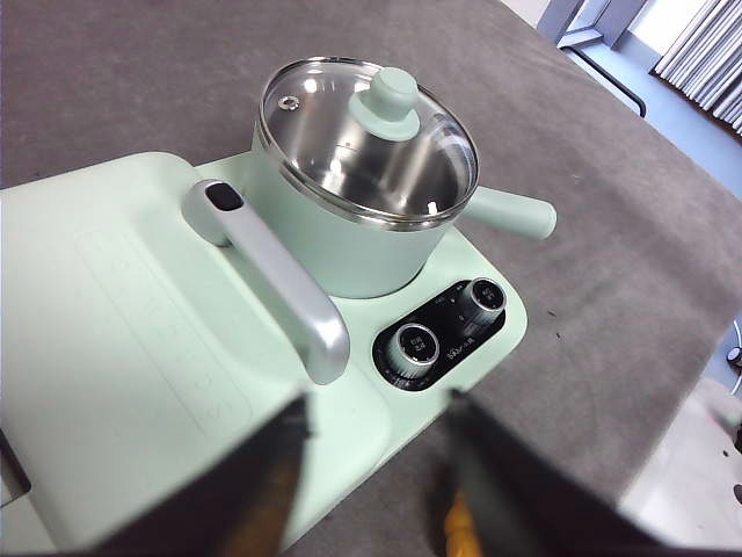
What's the fingertip-to-target distance if the target is the griddle cover seen at column 104, row 349, in cm? Roughly is fine. Answer in a sentence. That's about 21 cm.
Fingertips to the steel carry handle seen at column 279, row 273, what's the distance, in cm? Roughly is fine. Tell me briefly. roughly 18 cm
what's the in-plane offset to the knob seen at column 393, row 95 from the tool tip's line
(in cm) Roughly is fine. Answer in a sentence. Slide 1 cm right and 6 cm up.
How far past the fingertips, in the pointing direction, is the knob seen at column 393, row 95, in cm? Roughly is fine. Tell me briefly. 24 cm forward.
